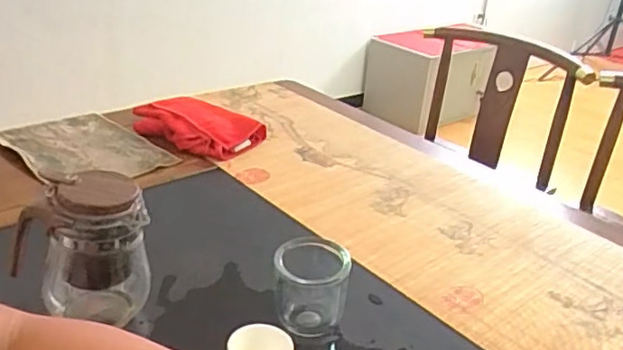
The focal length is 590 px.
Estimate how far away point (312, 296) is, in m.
0.555
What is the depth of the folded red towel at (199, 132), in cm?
96.7
